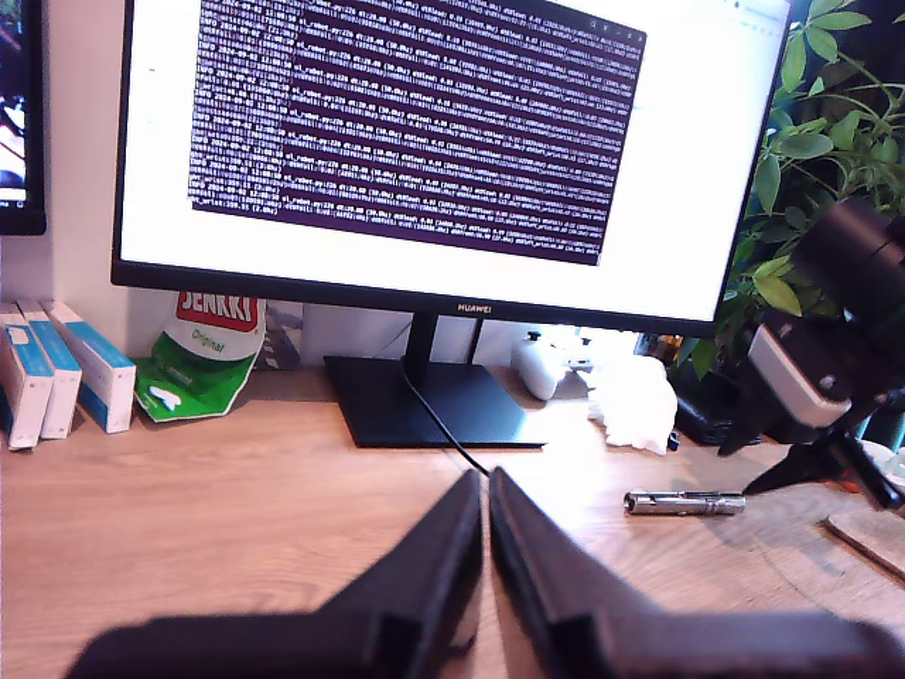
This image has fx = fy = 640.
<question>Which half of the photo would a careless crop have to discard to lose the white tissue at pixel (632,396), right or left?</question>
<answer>right</answer>
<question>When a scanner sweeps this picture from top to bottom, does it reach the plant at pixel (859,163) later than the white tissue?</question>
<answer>no</answer>
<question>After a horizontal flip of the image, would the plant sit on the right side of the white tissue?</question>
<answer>no</answer>
